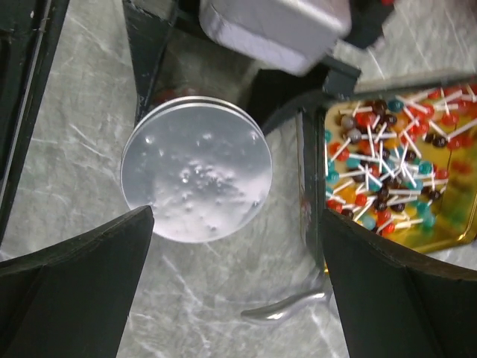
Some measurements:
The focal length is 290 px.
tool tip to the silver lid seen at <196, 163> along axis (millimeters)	25
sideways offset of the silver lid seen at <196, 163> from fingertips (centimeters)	2.1 to the left
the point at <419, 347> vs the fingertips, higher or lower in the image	lower
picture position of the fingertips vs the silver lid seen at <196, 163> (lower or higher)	lower
